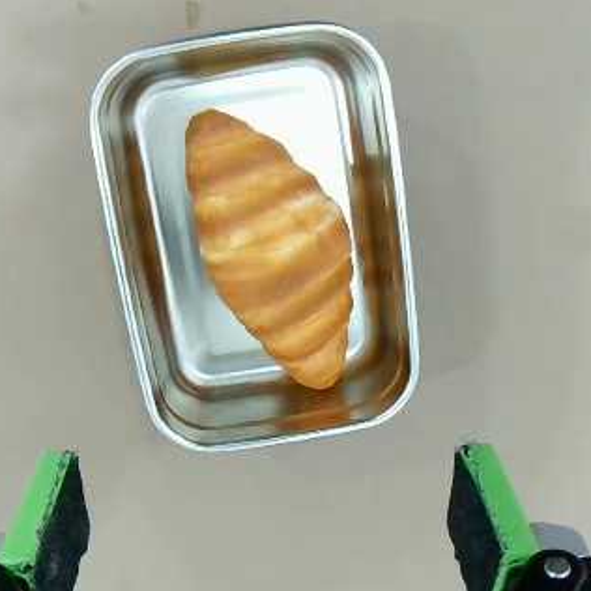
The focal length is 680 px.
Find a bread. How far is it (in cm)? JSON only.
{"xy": [275, 247], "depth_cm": 29.6}
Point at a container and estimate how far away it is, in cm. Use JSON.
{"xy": [309, 83], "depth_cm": 32.0}
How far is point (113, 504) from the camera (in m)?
0.381
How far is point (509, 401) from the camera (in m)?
0.367
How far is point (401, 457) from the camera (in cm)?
37.5
